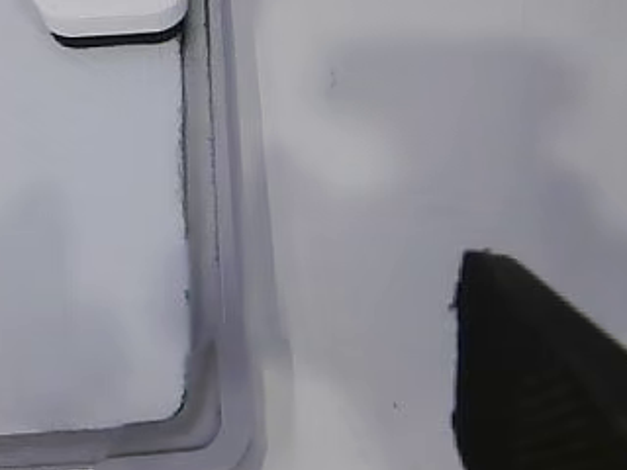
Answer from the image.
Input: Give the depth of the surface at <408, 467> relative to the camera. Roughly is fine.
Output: 31 centimetres.
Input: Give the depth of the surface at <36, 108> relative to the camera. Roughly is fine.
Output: 36 centimetres.
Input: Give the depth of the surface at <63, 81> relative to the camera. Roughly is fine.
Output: 37 centimetres.
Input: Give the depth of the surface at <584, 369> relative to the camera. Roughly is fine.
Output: 9 centimetres.
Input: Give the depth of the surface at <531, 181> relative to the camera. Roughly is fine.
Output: 36 centimetres.
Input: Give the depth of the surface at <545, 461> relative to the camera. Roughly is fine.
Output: 10 centimetres.
